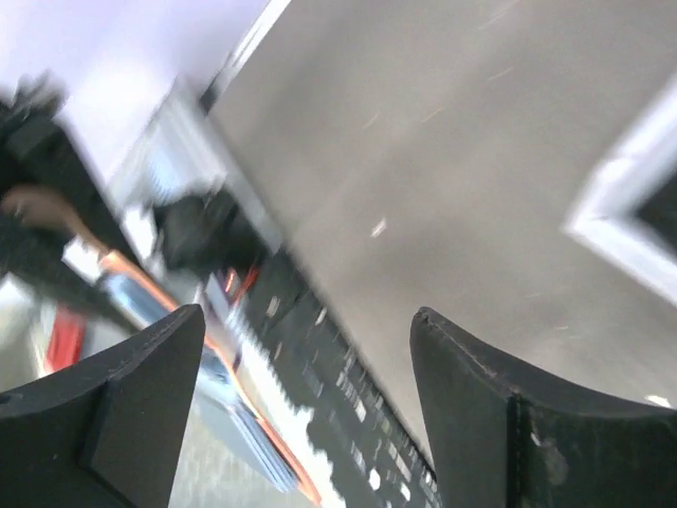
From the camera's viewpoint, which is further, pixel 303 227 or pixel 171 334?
pixel 303 227

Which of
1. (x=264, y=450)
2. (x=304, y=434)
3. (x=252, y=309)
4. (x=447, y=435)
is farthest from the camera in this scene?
(x=252, y=309)

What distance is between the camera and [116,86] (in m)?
0.64

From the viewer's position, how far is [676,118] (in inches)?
12.70

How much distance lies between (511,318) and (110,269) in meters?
0.34

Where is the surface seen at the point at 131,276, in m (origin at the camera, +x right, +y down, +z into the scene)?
(-0.097, 0.011, 0.208)

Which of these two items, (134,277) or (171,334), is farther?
(134,277)

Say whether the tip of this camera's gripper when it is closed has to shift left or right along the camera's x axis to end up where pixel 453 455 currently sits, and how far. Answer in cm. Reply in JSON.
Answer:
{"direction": "right", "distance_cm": 3.8}

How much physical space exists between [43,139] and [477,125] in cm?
38.0

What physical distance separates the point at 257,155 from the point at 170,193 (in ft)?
0.56

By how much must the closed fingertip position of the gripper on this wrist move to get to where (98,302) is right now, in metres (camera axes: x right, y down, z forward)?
(-0.104, 0.003, 0.065)

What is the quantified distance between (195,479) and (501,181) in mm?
524

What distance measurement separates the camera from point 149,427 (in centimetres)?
9.9

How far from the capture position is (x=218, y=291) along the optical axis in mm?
601

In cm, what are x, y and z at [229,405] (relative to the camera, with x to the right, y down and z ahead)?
(-5.1, 7.1, 20.9)

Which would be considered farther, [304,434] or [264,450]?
[304,434]

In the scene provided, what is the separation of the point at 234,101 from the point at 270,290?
27.4 centimetres

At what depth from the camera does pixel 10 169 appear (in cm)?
18.1

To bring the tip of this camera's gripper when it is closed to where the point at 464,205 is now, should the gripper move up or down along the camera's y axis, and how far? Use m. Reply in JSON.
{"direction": "up", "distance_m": 0.066}

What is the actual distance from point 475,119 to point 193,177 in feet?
1.31

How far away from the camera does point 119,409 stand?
3.26 inches

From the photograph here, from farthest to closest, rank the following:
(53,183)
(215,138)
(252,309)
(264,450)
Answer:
(215,138) > (252,309) > (264,450) > (53,183)

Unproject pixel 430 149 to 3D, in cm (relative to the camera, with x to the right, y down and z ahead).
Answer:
(9.3, -10.6, 47.4)

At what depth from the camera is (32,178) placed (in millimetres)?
185

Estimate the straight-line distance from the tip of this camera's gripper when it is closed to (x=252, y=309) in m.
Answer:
0.43

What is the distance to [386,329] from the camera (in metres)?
0.48

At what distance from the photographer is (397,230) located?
1.585 ft
